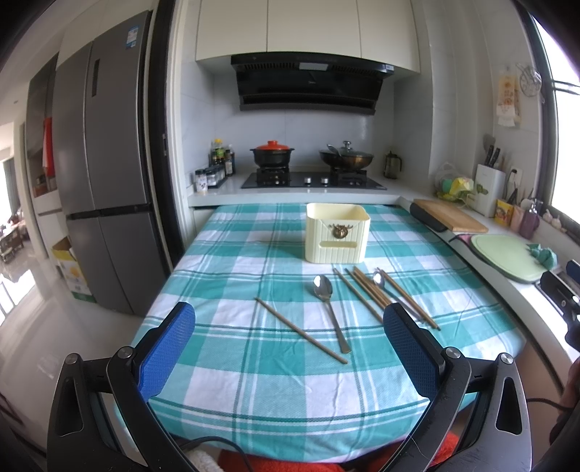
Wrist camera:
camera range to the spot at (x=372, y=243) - 27 inches
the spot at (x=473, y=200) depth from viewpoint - 34 inches
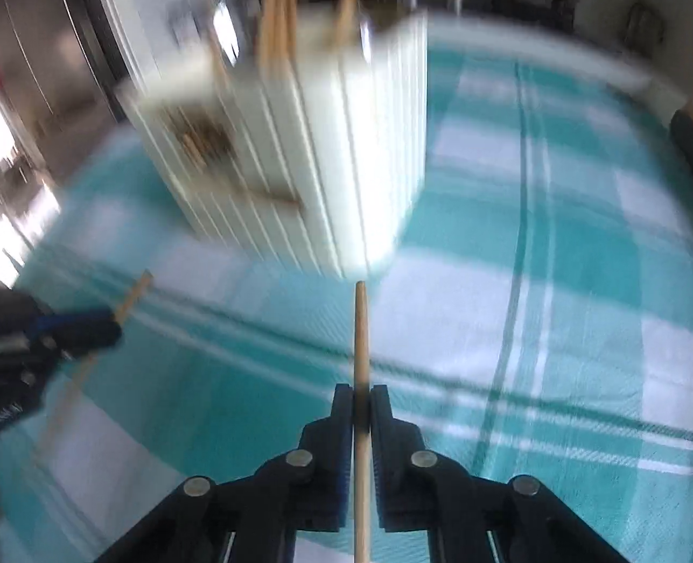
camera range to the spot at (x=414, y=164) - 8 inches
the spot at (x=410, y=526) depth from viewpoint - 2 inches
